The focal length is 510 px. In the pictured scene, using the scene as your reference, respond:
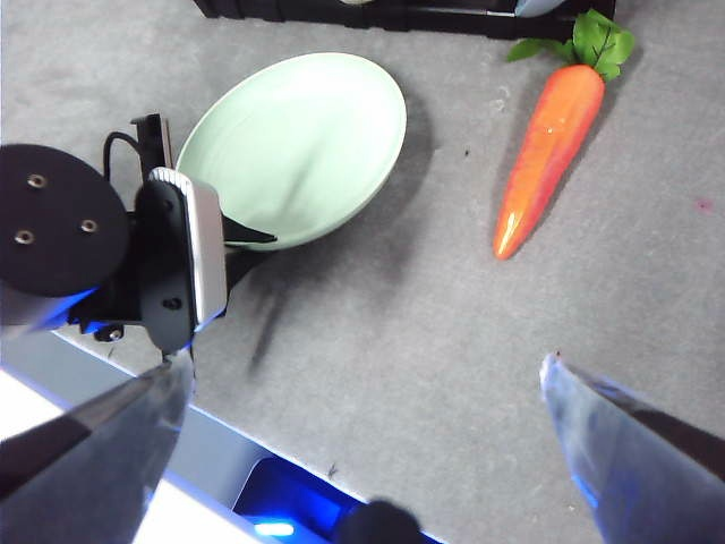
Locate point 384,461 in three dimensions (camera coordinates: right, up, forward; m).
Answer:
(0.008, -0.123, 0.328)

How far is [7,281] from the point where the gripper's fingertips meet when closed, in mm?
136

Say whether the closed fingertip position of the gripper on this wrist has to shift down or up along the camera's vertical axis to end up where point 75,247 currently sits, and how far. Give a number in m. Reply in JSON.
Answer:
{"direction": "up", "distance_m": 0.035}

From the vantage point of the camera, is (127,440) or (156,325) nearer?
(127,440)

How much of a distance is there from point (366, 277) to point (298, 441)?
124 millimetres

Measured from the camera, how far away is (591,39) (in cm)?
35.3

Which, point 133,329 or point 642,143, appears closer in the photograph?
point 642,143

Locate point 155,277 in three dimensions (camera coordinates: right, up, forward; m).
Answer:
(-0.100, -0.003, 0.237)

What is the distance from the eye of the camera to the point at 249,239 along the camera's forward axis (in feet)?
1.022

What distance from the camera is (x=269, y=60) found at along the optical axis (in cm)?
48.5

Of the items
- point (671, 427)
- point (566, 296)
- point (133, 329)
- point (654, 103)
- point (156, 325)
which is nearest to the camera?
point (671, 427)

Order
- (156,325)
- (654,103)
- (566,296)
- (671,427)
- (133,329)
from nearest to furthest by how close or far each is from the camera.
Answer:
(671,427) → (156,325) → (566,296) → (654,103) → (133,329)

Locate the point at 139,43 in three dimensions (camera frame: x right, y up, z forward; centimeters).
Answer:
(-24.9, 24.4, 55.1)

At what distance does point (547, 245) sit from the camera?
0.344 metres

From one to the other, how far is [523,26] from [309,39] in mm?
196

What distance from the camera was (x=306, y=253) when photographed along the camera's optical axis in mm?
398

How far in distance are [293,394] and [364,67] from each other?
258mm

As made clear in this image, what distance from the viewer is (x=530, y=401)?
1.032 feet

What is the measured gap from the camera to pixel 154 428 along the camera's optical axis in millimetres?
109

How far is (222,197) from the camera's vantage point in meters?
0.420

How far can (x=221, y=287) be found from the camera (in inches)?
9.70

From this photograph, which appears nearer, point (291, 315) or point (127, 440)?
point (127, 440)

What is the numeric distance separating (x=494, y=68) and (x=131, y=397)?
38.5 cm

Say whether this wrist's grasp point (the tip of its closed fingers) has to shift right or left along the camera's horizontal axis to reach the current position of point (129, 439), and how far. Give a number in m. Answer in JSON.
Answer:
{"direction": "left", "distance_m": 0.047}

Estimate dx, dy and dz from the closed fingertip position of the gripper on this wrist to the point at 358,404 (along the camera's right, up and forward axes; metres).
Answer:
(-0.009, -0.065, 0.212)

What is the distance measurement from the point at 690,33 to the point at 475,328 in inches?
10.39

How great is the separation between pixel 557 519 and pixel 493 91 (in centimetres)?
30.1
